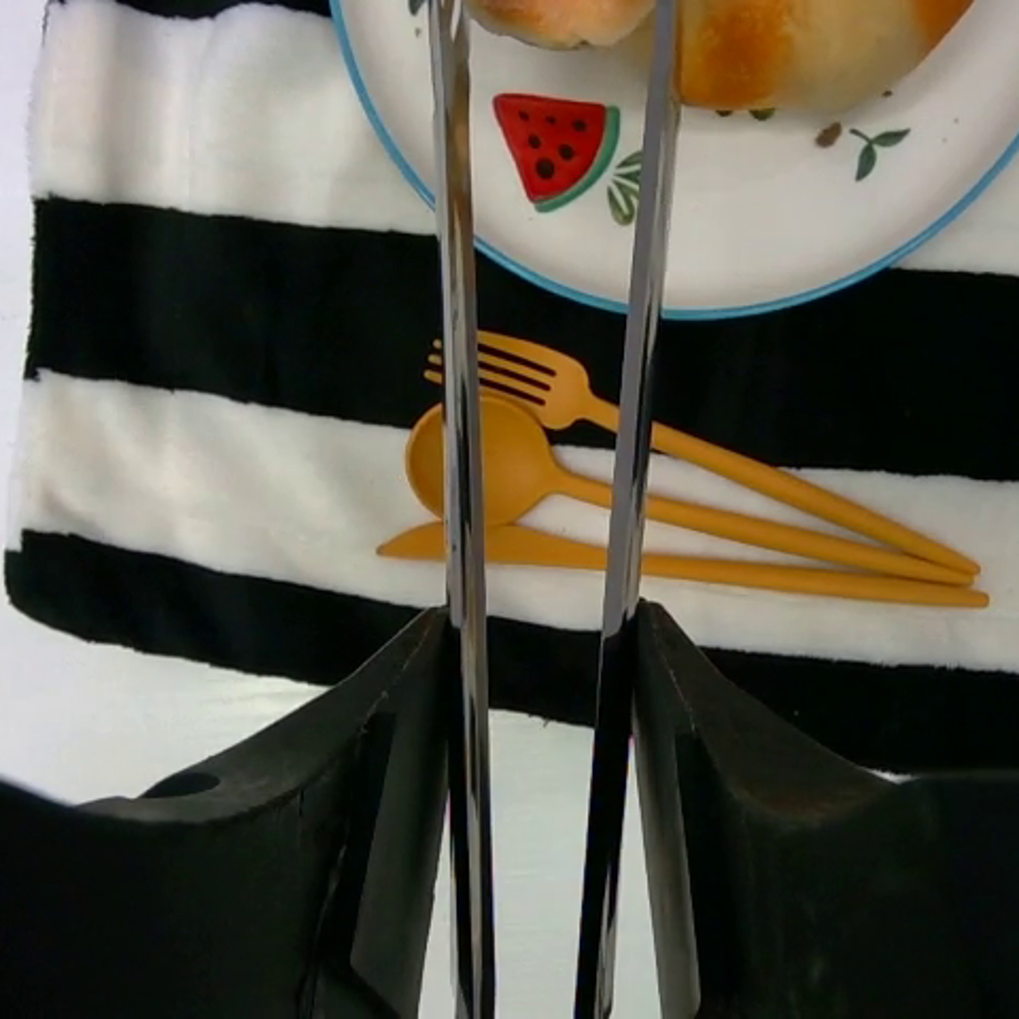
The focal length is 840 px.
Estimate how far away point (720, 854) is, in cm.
6.3
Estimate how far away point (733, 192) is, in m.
0.24
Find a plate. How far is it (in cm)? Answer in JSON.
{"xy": [795, 206], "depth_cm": 24.0}
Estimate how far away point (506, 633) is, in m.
0.27
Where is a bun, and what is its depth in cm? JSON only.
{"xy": [752, 54], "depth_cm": 20.7}
